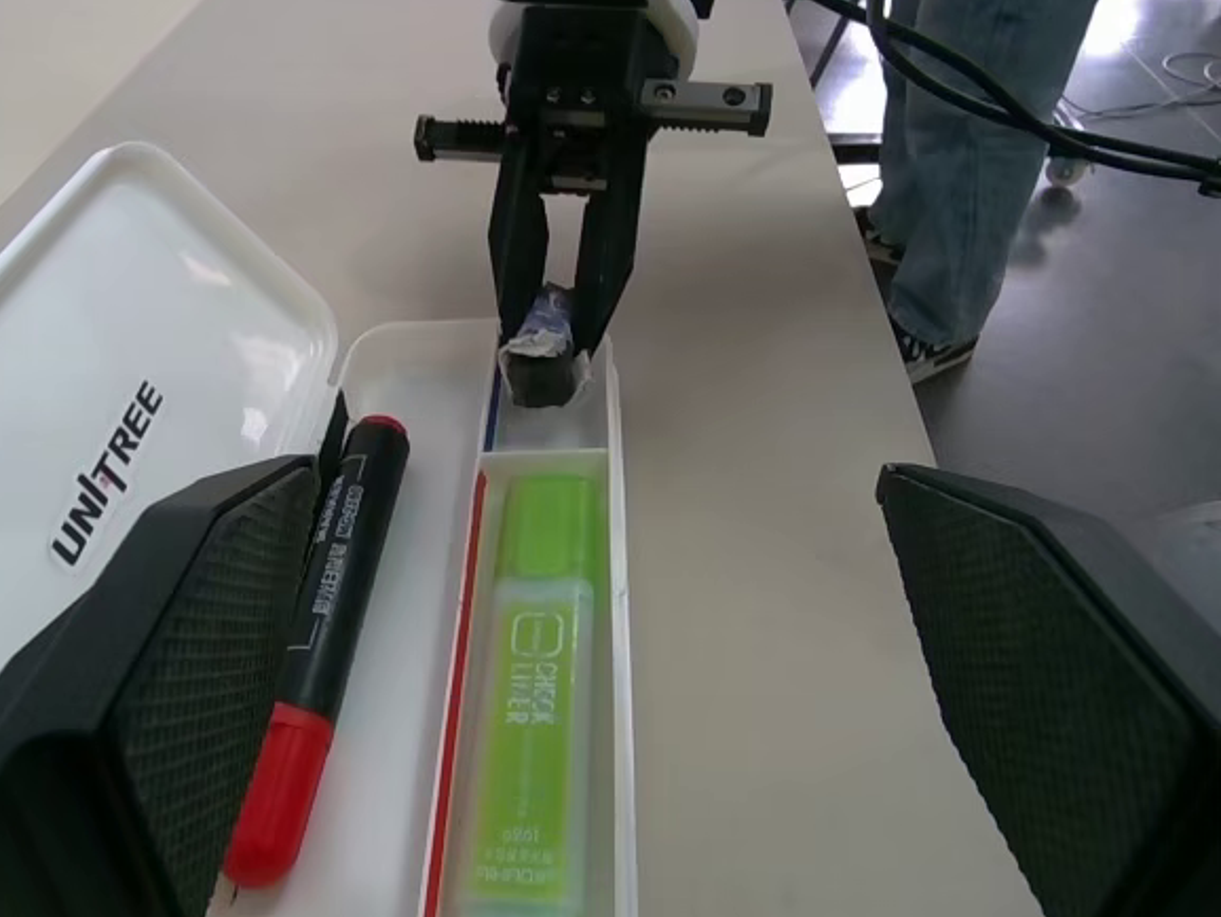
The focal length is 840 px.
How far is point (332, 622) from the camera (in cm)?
22.4
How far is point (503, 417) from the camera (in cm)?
28.5
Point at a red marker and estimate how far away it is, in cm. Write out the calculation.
Position in the image: (324, 649)
Edges: (254, 888), (384, 417)
Size in pixels = sqrt((384 - 254)^2 + (888 - 417)^2) = 489 px
Real size ≈ 13.7 cm
Distance from the camera = focal length * real size / size in pixels = 840 * 13.7 / 489 = 23.5 cm
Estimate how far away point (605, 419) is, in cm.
28.0
